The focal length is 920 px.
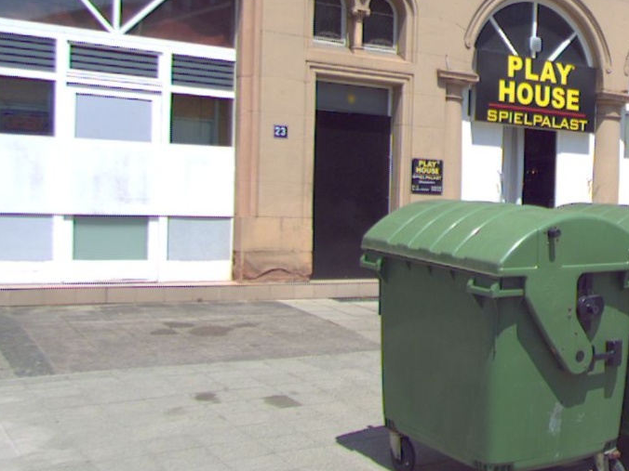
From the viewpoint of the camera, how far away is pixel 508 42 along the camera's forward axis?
12851 millimetres

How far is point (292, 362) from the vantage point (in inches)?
309

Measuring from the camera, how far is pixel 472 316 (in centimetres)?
433

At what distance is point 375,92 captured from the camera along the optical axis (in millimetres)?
12221

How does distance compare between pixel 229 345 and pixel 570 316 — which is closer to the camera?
pixel 570 316

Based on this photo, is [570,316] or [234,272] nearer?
[570,316]

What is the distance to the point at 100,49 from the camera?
10.9m

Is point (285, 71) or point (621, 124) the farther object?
point (621, 124)

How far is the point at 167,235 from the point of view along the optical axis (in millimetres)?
11295

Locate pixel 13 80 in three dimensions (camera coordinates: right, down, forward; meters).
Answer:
(-3.12, -1.60, 10.85)

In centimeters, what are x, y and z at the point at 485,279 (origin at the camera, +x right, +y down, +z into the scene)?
(78, 19, 417)

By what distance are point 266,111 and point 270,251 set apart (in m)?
1.60

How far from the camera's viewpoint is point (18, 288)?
10.3 metres

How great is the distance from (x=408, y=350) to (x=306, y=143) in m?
6.95

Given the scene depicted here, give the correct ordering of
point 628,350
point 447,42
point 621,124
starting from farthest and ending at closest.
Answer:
point 621,124, point 447,42, point 628,350

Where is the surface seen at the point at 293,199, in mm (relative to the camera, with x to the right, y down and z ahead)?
(-207, -430, 11544)

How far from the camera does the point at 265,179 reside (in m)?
11.4

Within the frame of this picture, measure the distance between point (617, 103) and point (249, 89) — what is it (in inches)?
225

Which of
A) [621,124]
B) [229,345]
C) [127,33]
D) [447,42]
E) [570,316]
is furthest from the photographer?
[621,124]

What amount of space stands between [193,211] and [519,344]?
24.9 feet

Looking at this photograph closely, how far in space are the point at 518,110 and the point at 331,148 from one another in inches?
112

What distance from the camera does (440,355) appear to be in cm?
461

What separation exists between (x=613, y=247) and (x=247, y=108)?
7.53 metres
